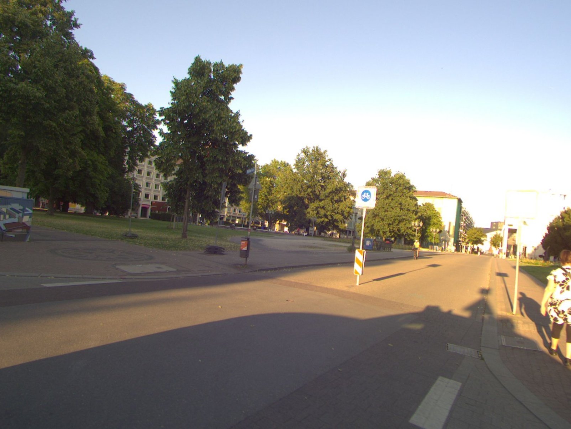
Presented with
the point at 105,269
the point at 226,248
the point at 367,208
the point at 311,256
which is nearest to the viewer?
the point at 105,269

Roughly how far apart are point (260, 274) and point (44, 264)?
609 cm

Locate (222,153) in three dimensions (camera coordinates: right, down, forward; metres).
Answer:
(-3.21, -2.95, 18.06)

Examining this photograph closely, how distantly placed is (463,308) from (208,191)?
12.7m

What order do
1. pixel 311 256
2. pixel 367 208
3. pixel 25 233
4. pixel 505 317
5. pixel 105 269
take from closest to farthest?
pixel 505 317 < pixel 105 269 < pixel 367 208 < pixel 25 233 < pixel 311 256

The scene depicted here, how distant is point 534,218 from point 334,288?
211 inches

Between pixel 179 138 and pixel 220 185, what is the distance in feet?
9.56

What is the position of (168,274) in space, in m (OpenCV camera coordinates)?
(-3.19, 1.59, 9.64)

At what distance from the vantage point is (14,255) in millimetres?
9614

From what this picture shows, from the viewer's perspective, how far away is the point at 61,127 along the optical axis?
2145 cm

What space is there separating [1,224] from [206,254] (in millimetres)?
6846

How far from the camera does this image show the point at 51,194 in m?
31.9

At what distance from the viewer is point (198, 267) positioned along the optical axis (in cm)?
1145

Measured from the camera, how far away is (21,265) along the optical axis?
835 centimetres

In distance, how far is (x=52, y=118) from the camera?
2176 cm

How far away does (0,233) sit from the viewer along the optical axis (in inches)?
446

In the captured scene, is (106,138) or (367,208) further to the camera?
(106,138)

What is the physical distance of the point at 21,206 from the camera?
1180 centimetres

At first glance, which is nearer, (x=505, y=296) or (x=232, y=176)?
(x=505, y=296)

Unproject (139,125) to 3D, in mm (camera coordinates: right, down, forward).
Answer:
(-22009, -12778, 53699)

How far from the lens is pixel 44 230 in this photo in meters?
18.2

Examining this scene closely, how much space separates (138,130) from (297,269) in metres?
42.7

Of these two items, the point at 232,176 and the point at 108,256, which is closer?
the point at 108,256
